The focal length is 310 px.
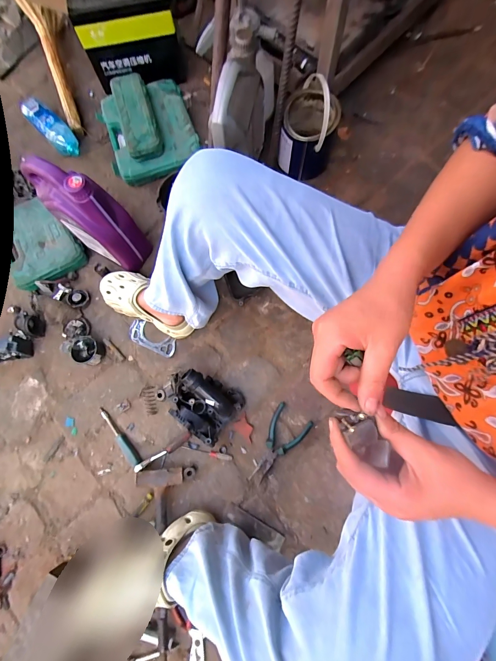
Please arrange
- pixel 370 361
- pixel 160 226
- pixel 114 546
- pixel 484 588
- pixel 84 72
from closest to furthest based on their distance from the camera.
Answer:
pixel 370 361 < pixel 484 588 < pixel 114 546 < pixel 160 226 < pixel 84 72

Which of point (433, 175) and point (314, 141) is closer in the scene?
point (314, 141)

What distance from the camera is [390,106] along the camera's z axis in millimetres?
926

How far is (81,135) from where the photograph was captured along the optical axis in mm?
943

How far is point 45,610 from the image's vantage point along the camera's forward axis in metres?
0.567

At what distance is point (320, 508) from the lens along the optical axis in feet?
2.239

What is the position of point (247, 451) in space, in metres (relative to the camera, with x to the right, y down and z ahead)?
(-0.002, 0.283, 0.728)

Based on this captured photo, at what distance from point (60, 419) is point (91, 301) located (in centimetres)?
30.1

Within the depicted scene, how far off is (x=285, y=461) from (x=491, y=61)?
4.281 ft

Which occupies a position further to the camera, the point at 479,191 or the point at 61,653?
the point at 61,653

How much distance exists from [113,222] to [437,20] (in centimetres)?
117.3

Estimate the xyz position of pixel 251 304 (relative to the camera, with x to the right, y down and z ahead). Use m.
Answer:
(0.009, -0.067, 0.795)

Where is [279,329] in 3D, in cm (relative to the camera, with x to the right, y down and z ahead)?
(8.0, -0.2, 79.1)

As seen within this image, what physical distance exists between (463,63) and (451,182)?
1.022 meters

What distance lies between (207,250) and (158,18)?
78.3 centimetres

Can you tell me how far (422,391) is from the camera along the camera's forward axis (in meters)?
0.409

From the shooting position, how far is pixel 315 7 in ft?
2.657

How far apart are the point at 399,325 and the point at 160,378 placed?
0.626 meters

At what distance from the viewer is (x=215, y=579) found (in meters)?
0.466

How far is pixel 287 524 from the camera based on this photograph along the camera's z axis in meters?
0.689

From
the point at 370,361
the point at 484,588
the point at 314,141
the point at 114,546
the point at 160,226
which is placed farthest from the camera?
the point at 160,226

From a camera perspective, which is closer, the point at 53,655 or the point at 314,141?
the point at 53,655

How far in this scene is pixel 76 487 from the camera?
712mm
